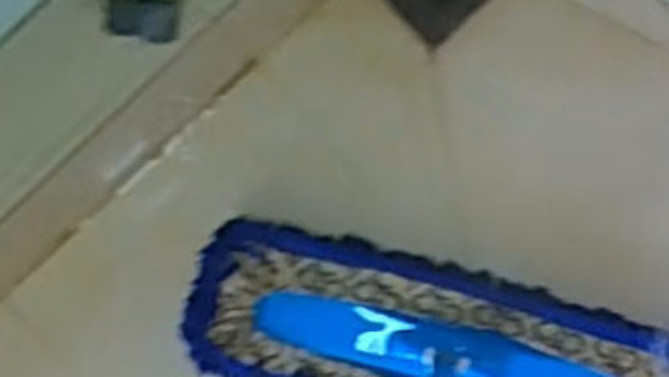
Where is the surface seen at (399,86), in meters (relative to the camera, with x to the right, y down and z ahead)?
(0.059, -0.093, 1.013)

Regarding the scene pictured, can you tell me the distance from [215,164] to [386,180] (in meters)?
0.152

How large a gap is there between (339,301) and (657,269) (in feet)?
0.956

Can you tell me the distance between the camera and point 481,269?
99.7 cm

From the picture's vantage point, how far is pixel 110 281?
1006 mm

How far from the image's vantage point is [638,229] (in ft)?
3.255

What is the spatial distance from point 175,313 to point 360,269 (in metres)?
0.172

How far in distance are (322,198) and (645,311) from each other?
1.024ft

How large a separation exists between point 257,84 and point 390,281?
0.706 feet

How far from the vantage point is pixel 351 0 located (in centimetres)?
102.2

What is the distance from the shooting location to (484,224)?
1006mm

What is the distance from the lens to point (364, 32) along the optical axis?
40.10 inches

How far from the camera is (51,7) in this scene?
0.851 meters

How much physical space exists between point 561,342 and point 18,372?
1.592 ft

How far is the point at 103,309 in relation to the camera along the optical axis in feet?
3.310

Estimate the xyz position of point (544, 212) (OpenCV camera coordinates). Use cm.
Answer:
(19.2, 2.1, 100.6)

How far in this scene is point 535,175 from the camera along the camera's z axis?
1007 millimetres

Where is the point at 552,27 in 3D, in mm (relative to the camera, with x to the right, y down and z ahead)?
(199, -148, 1004)
